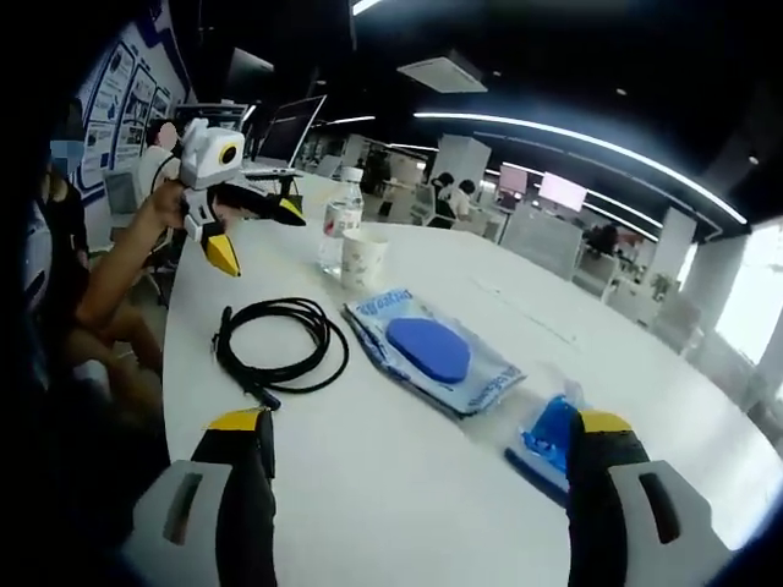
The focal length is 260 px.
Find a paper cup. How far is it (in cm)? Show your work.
Position in the image: (365, 247)
Opposite edges: (343, 257), (384, 259)
Span in pixels = √((384 − 343)² + (259 − 257)²) = 41 px
True span ≈ 5.9 cm
Distance from the camera = focal length × true span / span in pixels = 260 × 5.9 / 41 = 37.4 cm
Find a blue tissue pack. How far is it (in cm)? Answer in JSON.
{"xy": [411, 341], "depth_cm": 29.2}
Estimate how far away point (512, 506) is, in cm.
14.3
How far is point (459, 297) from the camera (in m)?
0.474
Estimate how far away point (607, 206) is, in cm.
343.3
